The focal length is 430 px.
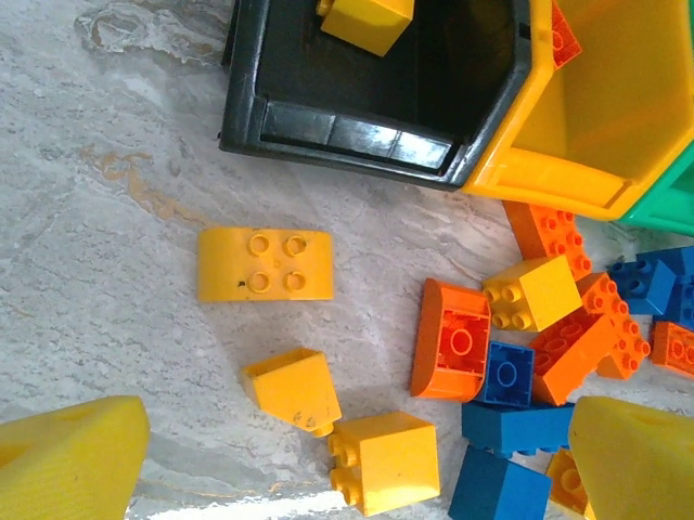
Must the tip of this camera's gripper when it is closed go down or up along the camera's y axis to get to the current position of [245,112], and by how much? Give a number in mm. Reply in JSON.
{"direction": "up", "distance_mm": 93}

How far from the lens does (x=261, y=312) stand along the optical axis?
201 mm

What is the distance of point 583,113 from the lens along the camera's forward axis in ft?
0.930

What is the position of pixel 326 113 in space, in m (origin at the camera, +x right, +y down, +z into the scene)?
(-0.011, -0.062, 0.179)

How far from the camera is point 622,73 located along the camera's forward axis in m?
0.260

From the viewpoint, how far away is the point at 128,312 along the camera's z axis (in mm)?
178

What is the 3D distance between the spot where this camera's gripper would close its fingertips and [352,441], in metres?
0.103

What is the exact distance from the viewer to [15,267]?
16.4 centimetres

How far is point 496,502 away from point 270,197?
0.185 meters

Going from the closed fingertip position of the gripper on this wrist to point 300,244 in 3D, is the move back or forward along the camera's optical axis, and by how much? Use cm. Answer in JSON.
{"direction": "forward", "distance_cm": 9.9}

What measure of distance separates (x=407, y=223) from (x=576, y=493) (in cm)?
18.3

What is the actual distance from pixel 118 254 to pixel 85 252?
12mm

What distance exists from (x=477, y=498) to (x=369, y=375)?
0.275 ft

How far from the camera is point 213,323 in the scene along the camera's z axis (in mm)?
191

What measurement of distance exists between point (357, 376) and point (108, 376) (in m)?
0.111

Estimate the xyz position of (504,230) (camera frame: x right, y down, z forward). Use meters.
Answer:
(0.096, -0.019, 0.267)

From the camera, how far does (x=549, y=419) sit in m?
0.222

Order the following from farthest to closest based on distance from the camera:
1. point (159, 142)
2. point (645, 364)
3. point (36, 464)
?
point (645, 364) → point (159, 142) → point (36, 464)

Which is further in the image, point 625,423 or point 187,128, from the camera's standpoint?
point 187,128

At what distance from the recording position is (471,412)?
231mm

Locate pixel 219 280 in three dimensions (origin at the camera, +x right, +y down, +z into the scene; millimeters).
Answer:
(-56, 8, 180)

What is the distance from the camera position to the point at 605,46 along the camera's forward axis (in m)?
0.272

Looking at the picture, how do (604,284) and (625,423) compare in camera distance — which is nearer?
(625,423)

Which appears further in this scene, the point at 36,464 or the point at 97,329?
the point at 97,329

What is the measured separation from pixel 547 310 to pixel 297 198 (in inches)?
5.77

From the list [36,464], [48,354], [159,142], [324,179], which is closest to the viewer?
[36,464]

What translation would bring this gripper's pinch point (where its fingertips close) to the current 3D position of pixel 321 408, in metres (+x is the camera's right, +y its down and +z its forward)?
(-0.014, 0.026, 0.082)
